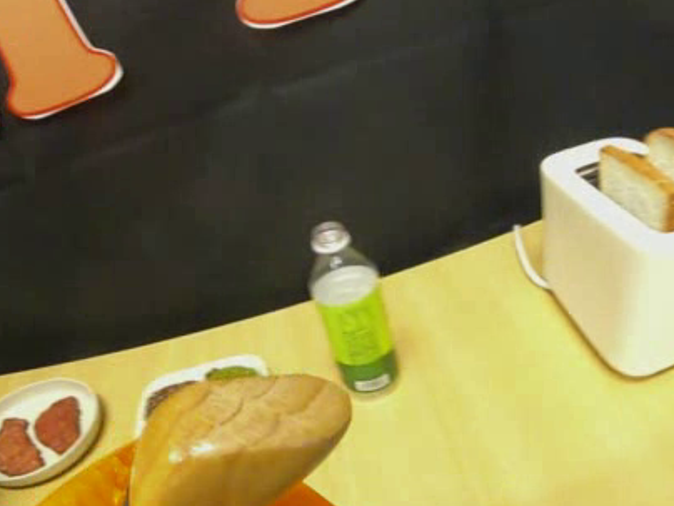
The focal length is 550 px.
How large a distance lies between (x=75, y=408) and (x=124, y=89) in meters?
0.457

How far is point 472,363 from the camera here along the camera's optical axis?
536mm

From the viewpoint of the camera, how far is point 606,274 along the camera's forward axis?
431 millimetres

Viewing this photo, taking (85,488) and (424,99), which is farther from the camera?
(424,99)

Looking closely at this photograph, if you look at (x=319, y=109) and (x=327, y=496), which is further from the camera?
(x=319, y=109)

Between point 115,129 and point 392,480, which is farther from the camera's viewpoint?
point 115,129

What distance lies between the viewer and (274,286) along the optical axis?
74.0 cm

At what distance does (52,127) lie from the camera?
1.890 ft

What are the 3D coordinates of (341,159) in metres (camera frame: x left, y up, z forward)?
(-0.008, 0.131, 0.666)

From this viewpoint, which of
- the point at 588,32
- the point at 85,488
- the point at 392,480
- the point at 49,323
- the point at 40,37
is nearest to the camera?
the point at 85,488

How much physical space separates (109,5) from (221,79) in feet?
0.552

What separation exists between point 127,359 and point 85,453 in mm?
191

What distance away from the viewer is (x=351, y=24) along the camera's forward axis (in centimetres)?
58.6

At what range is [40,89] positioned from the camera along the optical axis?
1.792 ft

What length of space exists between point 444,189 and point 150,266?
413mm

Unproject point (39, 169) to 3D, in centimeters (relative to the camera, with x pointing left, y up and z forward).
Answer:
(37.4, 11.8, 59.7)

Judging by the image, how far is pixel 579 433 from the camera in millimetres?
411

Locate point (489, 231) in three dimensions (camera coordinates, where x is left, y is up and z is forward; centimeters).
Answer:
(-22.2, 3.0, 75.1)

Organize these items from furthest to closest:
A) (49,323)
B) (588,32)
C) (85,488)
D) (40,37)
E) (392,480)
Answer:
(49,323)
(588,32)
(40,37)
(392,480)
(85,488)

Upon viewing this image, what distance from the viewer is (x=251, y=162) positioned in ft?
2.124

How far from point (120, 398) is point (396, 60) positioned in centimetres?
58.6

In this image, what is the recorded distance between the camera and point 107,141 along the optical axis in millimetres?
600

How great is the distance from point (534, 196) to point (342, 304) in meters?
0.416
